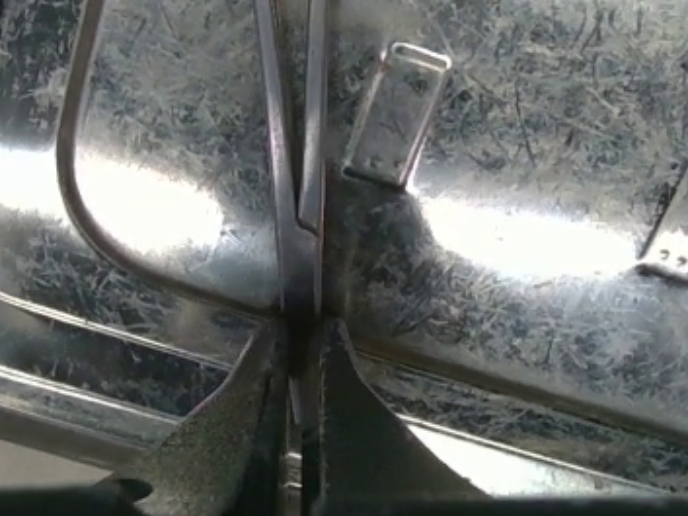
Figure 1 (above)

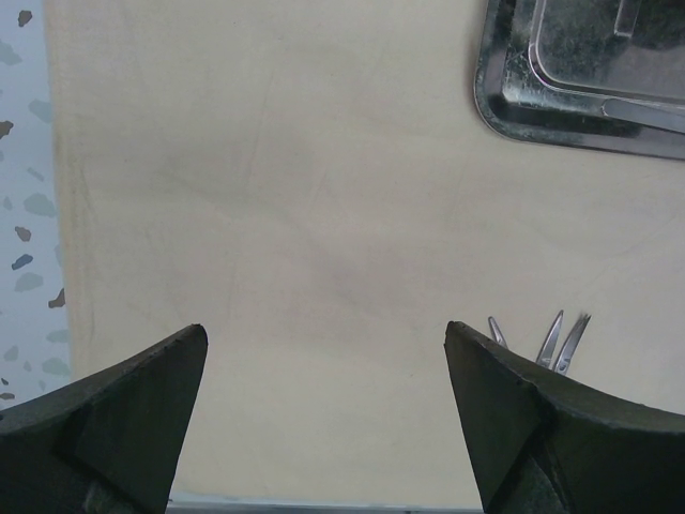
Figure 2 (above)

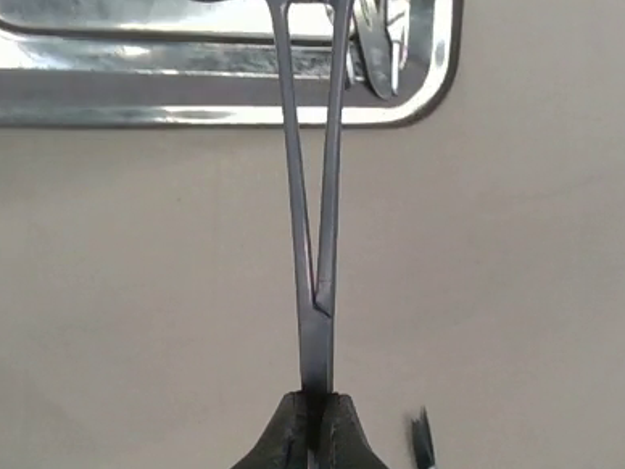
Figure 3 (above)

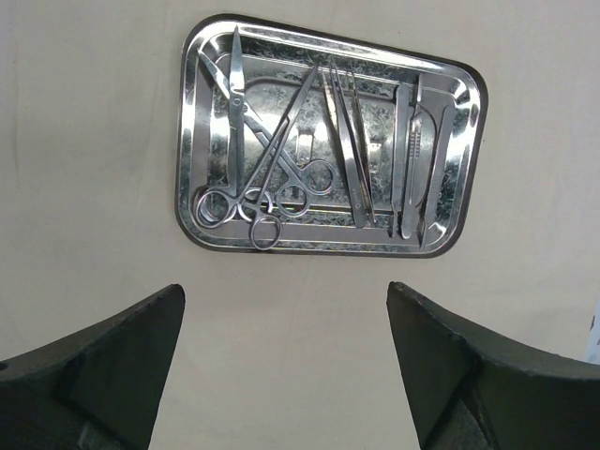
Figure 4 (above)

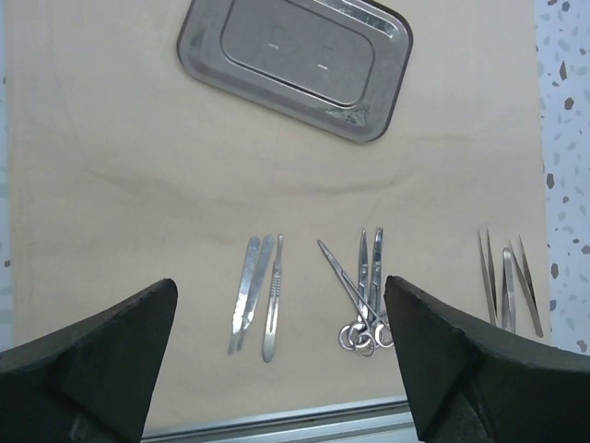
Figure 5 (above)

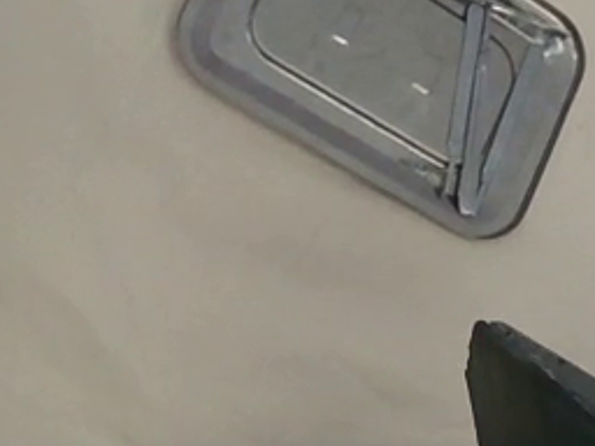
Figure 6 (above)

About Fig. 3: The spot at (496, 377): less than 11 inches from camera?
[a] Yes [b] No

b

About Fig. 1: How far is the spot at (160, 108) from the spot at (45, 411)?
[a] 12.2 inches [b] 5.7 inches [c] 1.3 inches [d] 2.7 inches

d

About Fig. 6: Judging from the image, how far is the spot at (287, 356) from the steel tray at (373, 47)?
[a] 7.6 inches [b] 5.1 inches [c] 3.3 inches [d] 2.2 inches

a

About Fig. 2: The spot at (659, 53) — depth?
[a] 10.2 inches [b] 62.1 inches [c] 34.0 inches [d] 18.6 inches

a

